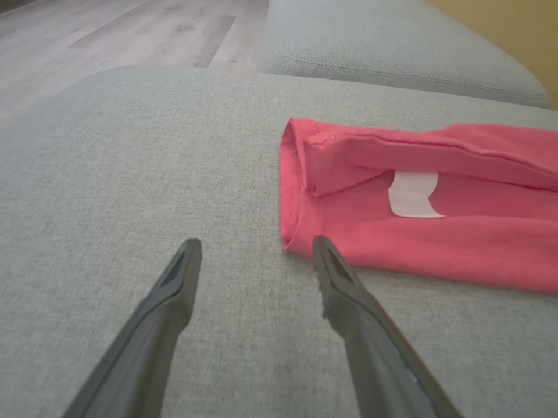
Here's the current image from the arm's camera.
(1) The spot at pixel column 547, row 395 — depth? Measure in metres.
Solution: About 0.120 m.
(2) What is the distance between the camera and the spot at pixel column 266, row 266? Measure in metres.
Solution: About 0.145 m.
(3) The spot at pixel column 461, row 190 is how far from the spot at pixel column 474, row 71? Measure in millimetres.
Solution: About 480 mm.
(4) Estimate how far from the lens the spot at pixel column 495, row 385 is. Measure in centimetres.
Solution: About 12.1 cm.
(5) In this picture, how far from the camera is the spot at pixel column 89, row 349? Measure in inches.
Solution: About 4.3 in.
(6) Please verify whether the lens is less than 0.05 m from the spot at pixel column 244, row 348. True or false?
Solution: False.
